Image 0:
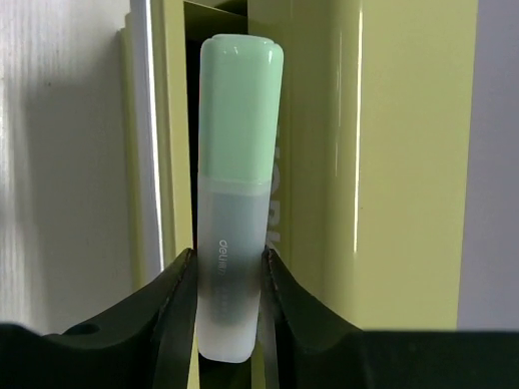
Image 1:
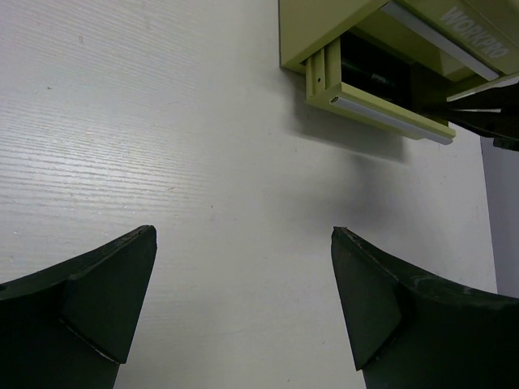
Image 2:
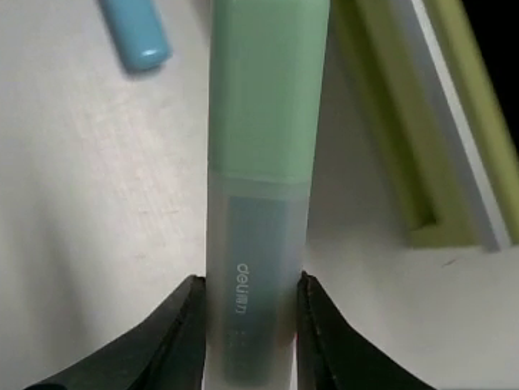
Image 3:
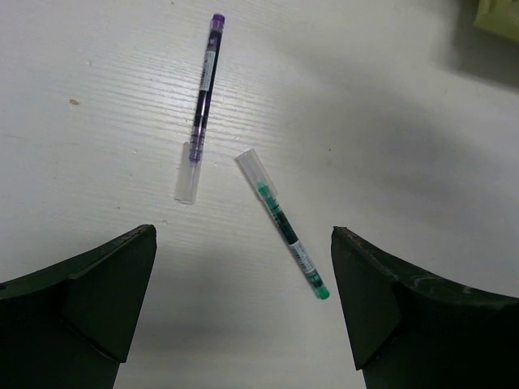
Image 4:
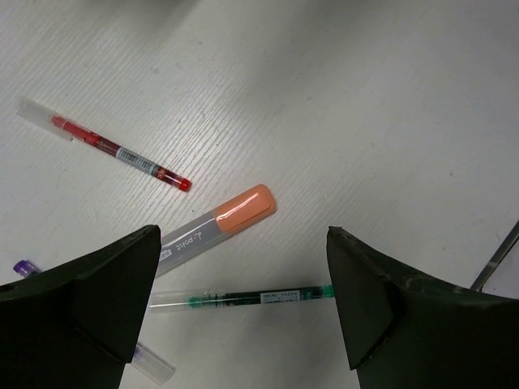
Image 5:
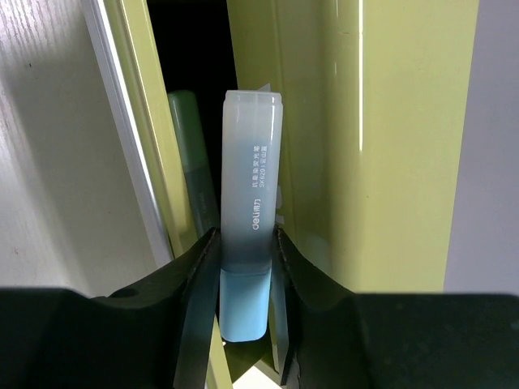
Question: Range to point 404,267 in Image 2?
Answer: 363 millimeters.

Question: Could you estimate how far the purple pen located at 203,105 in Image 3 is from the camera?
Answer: 235 millimeters.

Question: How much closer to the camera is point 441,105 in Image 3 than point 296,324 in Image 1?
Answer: 54 millimeters.

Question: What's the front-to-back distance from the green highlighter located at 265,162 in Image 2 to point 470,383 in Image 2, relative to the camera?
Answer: 248 millimeters.

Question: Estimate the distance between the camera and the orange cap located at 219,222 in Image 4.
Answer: 234 millimeters.

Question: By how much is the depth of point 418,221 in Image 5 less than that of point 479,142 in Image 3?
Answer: 125 millimeters.

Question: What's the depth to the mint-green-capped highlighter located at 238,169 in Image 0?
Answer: 122 millimeters.

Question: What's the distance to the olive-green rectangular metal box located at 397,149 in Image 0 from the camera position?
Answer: 193 millimeters.

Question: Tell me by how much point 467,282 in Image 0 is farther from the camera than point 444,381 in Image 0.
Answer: 409 millimeters.

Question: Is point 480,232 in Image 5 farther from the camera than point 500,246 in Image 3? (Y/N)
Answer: Y.

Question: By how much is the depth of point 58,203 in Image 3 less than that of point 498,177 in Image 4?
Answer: 37 millimeters.

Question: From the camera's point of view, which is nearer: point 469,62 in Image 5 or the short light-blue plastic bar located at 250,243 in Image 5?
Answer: The short light-blue plastic bar located at 250,243 in Image 5.

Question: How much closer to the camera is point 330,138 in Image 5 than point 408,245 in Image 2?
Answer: 243 millimeters.

